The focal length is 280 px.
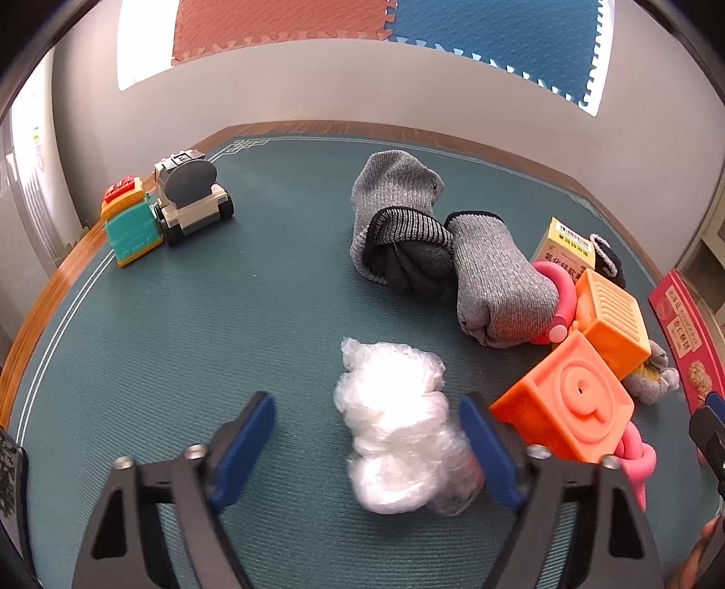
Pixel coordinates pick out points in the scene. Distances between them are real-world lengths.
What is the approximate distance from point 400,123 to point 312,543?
0.738 m

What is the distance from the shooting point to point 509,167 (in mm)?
447

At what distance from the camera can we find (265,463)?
108mm

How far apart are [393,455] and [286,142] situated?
47.9cm

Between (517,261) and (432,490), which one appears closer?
(432,490)

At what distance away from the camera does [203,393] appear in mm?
124

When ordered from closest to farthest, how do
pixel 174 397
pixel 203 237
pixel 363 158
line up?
pixel 174 397 < pixel 203 237 < pixel 363 158

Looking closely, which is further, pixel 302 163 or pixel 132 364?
pixel 302 163

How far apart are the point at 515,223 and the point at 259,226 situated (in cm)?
26.9

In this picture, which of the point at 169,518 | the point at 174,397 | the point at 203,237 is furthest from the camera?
the point at 203,237

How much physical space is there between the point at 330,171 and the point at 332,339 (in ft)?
0.800

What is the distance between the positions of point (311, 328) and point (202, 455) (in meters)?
0.100

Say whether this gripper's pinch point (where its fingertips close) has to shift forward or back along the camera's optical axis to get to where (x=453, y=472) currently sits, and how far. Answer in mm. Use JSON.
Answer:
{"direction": "back", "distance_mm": 40}

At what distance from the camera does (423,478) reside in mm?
84

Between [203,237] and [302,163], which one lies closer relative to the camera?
[203,237]

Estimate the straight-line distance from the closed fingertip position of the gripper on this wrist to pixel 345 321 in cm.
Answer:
4.8

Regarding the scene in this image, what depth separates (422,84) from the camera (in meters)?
0.469

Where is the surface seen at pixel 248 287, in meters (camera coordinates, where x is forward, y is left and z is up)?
(0.173, 0.078, 0.020)

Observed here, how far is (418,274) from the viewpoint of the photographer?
15.3 cm

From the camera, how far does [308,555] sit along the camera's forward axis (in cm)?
8.3

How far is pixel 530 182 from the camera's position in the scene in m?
0.406

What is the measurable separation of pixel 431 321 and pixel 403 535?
4.80 inches

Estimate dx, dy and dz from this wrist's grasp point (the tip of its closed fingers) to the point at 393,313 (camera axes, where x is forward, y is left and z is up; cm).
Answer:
(3.9, -1.6, 3.8)

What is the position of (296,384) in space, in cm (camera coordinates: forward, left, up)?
(13.5, 3.5, -3.3)

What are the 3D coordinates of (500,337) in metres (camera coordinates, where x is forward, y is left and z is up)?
(0.134, -0.069, -0.010)

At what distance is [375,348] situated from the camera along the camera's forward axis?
4.74 inches

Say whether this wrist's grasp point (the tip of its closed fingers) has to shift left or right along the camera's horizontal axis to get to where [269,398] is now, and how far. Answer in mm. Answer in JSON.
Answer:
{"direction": "left", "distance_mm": 39}
